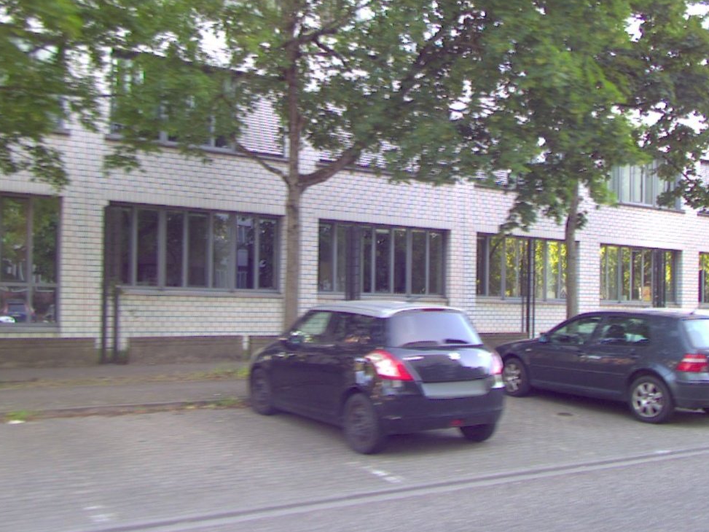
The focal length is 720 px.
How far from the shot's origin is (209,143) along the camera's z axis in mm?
18487

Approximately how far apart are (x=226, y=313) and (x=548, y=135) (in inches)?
405

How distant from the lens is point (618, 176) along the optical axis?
26.8 m

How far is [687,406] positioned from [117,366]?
9255 millimetres

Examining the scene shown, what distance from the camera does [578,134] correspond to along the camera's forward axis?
10821 millimetres

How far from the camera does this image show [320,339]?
26.1 feet

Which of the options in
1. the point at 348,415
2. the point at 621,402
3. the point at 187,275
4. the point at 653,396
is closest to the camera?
the point at 348,415

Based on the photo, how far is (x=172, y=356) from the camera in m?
14.4

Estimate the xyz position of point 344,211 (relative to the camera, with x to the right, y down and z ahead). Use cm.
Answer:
(-29, -146, 2026)

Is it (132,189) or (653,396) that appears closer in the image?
(653,396)

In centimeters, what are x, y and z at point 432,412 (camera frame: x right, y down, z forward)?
(77, 140, 709)

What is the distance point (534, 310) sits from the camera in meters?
24.2

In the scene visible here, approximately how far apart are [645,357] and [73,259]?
12441 millimetres

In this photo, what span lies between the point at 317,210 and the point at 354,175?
5.07 ft

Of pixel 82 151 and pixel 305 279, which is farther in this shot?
pixel 305 279

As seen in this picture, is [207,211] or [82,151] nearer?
[82,151]

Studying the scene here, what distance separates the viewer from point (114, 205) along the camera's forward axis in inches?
559

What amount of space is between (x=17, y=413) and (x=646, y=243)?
80.1ft

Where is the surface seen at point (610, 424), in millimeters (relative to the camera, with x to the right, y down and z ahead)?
(3236, 1921, 9061)

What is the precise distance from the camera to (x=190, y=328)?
17945 millimetres

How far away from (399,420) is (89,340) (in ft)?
28.1

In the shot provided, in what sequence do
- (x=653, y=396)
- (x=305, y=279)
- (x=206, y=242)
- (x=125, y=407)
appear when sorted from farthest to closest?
(x=305, y=279) > (x=206, y=242) > (x=653, y=396) > (x=125, y=407)

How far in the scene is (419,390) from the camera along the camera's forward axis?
7.07 m
